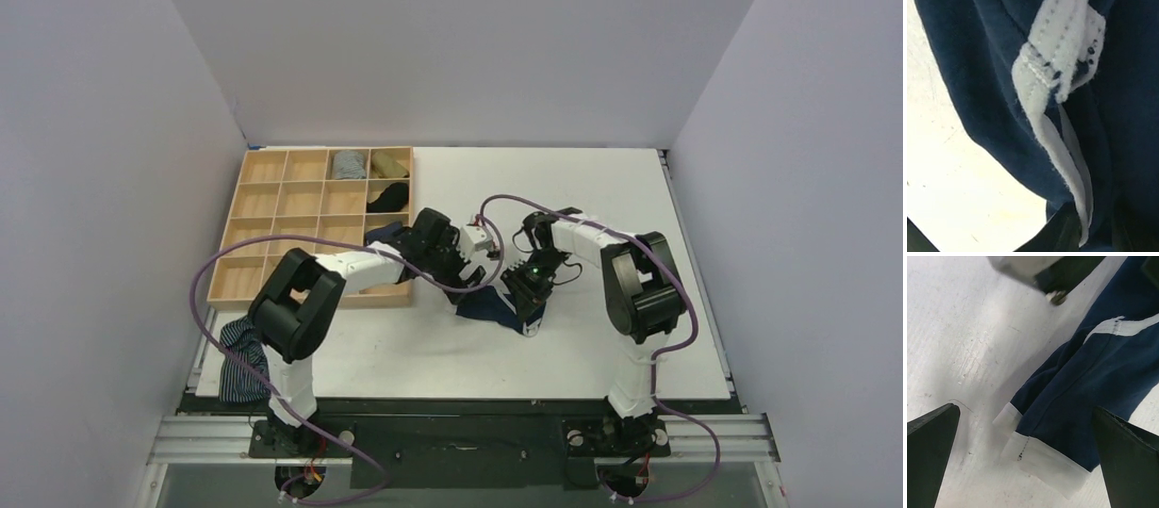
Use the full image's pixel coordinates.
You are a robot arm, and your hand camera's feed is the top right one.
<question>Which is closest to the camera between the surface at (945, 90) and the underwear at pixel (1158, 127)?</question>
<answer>underwear at pixel (1158, 127)</answer>
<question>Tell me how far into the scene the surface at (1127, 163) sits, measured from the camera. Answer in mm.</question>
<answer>120</answer>
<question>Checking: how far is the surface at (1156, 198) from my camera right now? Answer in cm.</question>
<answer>12.1</answer>
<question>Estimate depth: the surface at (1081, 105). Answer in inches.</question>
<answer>4.3</answer>
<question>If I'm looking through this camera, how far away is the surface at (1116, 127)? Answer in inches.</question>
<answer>4.5</answer>
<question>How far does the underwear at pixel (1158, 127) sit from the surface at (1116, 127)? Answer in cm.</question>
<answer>1.2</answer>
